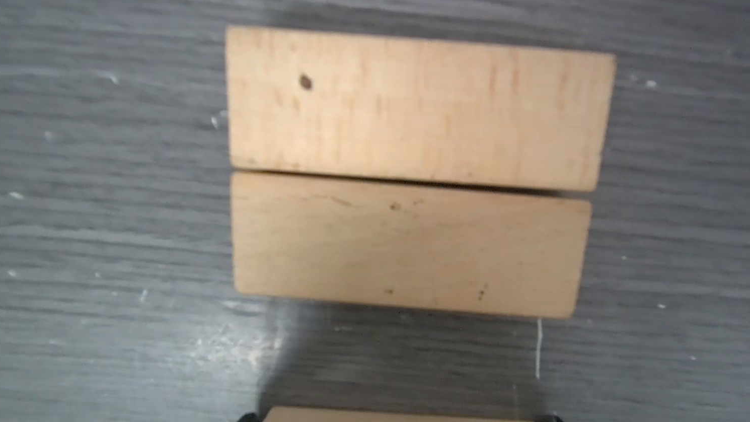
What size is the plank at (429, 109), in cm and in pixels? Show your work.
Actual size ≈ 7.4 cm
Endpoints: (228, 96), (606, 122)
Apparent size = √((606 − 228)² + (122 − 96)²) = 379 px
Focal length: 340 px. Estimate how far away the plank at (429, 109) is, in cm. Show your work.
Distance = focal length × actual size ÷ apparent size = 340 × 7.4 ÷ 379 = 6.6 cm
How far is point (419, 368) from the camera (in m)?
0.092
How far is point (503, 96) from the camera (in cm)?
6.6
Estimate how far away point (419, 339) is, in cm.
9.0
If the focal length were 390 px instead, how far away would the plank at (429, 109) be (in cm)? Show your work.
Distance = focal length × actual size ÷ apparent size = 390 × 7.4 ÷ 379 = 7.6 cm
